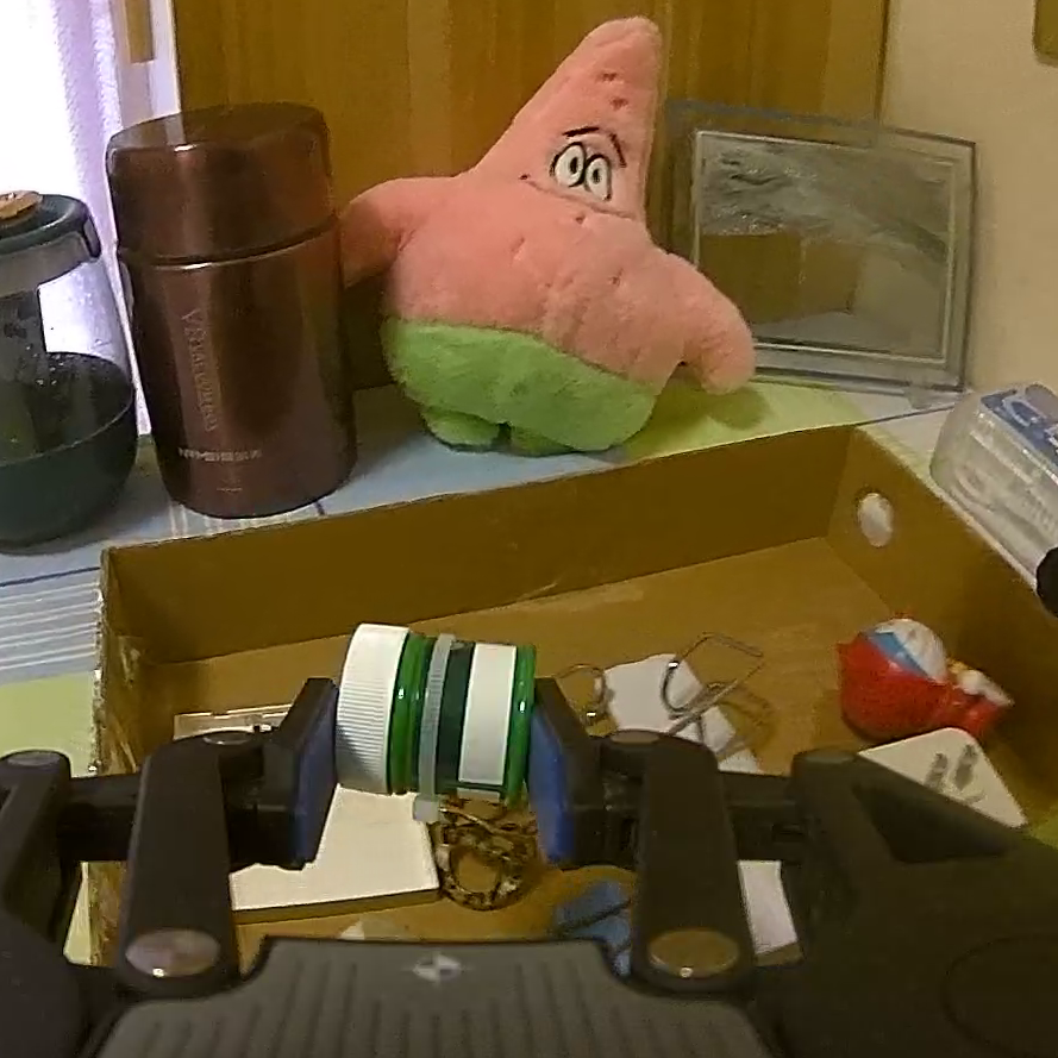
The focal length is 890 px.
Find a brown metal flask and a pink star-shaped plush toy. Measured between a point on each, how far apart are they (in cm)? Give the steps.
Brown metal flask: at (224, 195), depth ≈ 37.6 cm
Pink star-shaped plush toy: at (534, 314), depth ≈ 42.5 cm
Difference across the image ≈ 15.0 cm
Depth difference = 42.5 - 37.6 = 4.9 cm
Total distance = √(difference across the image² + depth difference²) = √(15.0² + 4.9²) = 15.8 cm
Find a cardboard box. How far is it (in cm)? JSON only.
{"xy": [740, 539], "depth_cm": 40.5}
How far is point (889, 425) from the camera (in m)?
0.515
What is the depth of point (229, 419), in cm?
42.5
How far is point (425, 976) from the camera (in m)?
0.057
